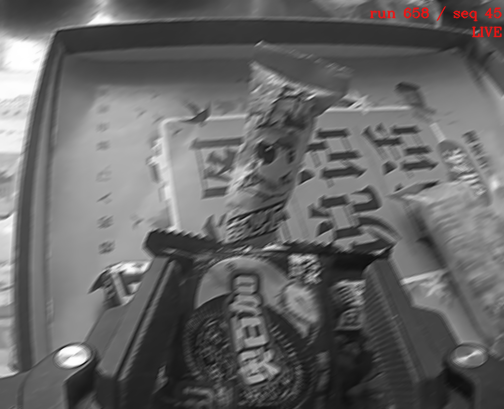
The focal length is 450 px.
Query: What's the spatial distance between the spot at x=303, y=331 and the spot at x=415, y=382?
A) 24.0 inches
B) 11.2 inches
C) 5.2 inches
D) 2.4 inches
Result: D)
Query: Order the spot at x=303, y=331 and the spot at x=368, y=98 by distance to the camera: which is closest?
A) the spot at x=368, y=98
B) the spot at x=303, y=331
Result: B)
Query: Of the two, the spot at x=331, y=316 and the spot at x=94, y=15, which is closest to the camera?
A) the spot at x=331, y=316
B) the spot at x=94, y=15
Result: A)
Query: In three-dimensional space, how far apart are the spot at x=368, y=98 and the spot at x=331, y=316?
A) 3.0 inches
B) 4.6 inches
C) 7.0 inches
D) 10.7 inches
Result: C)
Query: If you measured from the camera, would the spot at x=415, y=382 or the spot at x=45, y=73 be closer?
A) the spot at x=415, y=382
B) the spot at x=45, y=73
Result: A)
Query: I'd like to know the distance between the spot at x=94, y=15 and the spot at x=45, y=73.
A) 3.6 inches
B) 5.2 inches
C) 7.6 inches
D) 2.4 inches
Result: B)
